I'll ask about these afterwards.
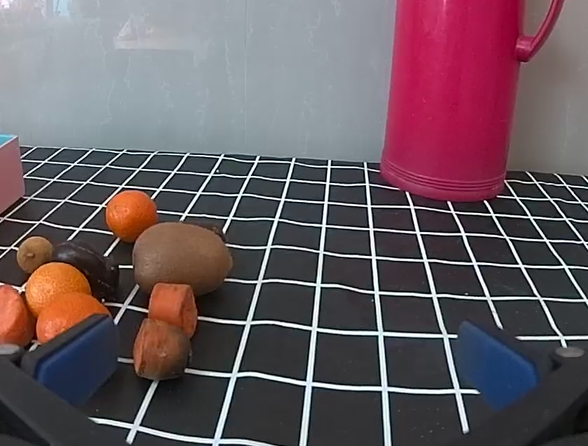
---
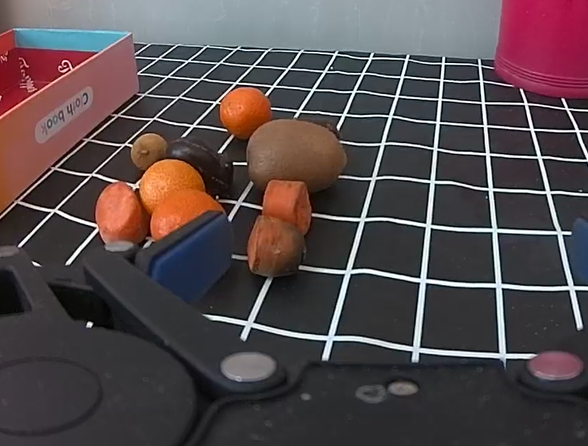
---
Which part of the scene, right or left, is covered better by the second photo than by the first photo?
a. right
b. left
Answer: b
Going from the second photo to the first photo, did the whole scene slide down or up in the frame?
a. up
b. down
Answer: b
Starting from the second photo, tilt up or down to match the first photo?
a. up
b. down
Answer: a
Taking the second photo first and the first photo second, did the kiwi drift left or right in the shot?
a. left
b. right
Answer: a
